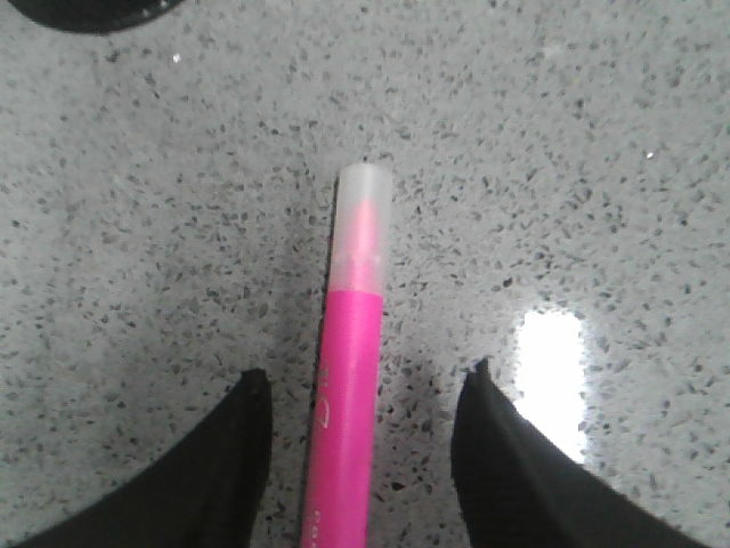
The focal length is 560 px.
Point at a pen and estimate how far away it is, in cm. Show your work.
Location: (348, 400)
Endpoints: (318, 354), (379, 358)
Size in the image = √((379 − 318)² + (358 − 354)²) = 61 px
Physical size ≈ 1.6 cm
Depth = focal length × physical size ÷ size in the image = 560 × 1.6 ÷ 61 = 14.7 cm
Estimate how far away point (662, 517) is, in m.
0.14
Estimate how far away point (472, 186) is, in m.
0.16
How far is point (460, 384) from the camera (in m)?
0.15
